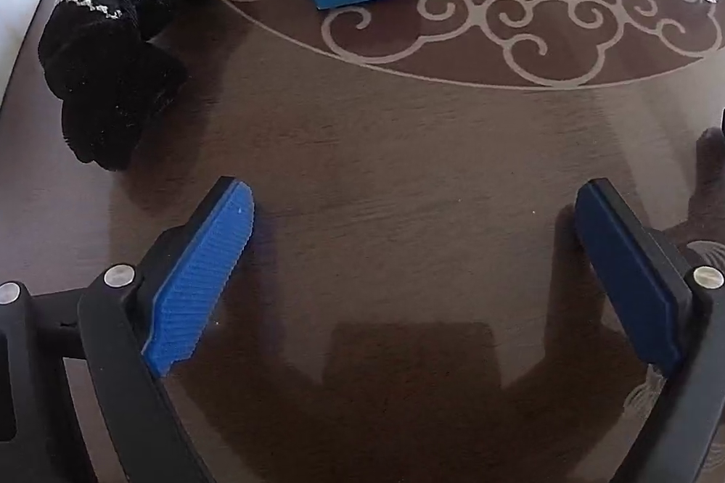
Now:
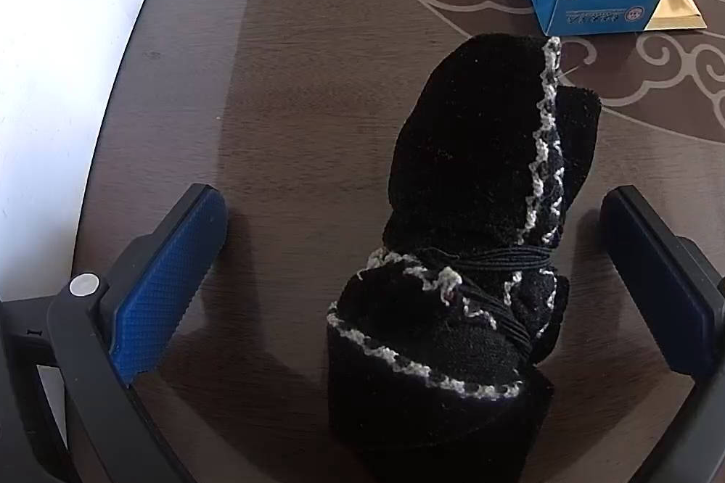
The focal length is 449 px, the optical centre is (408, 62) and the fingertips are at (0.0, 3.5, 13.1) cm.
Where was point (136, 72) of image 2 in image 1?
[21, 90]
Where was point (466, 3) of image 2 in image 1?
out of view
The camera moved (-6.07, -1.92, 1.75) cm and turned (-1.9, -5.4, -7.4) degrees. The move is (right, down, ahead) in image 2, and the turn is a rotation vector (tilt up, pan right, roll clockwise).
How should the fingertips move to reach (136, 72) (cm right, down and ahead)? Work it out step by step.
In image 1: (21, 90)
Lens distortion: too large to triangulate
Depth by eye: about 14.4 cm
Right of the camera: about -10.0 cm
Down from the camera: about 0.4 cm
Offset = (right, down, depth) - fingertips = (-10.0, 0.4, 14.4) - (0.0, 3.5, 13.1) = (-10.0, -3.1, 1.3) cm
Between the fingers? no
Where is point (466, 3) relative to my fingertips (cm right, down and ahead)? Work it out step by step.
In image 1: out of view, so can't triangulate
Depth by eye: about 15.9 cm
Right of the camera = (x - centre x) * depth / focal length = (466 - 408) * 15.9 / 449 = 2.1 cm
Down from the camera = (y - centre y) * depth / focal length = (3 - 62) * 15.9 / 449 = -2.1 cm
Offset = (right, down, depth) - fingertips = (2.1, -2.1, 15.9) - (0.0, 3.5, 13.1) = (2.1, -5.6, 2.8) cm
Between the fingers? no
